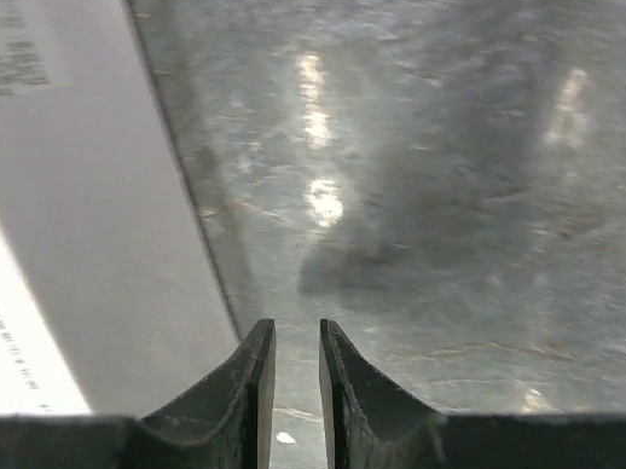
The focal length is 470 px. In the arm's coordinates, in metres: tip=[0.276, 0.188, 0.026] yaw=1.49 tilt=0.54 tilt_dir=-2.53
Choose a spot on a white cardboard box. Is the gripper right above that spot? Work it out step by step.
White cardboard box: at (70, 299)
Going straight down, the gripper lands at: (314, 305)
Offset right in the picture ≈ -0.048 m
Offset up in the picture ≈ 0.022 m
Picture right, in the arm's axes = (cos(yaw), sin(yaw)) = (cos(1.49), sin(1.49)) = (0.081, 0.997)
Picture up, in the arm's axes = (-sin(yaw), cos(yaw)) = (-0.997, 0.081)
Move = offset right × picture right + offset up × picture up = -0.048 × (0.081, 0.997) + 0.022 × (-0.997, 0.081) = (-0.026, -0.046) m
Goal = tip + move = (0.276, 0.188) + (-0.026, -0.046) = (0.250, 0.142) m
Length of the move = √((-0.026)² + (-0.046)²) = 0.053 m
Lined up (within 0.02 m)? 0.053 ≥ 0.02, so no
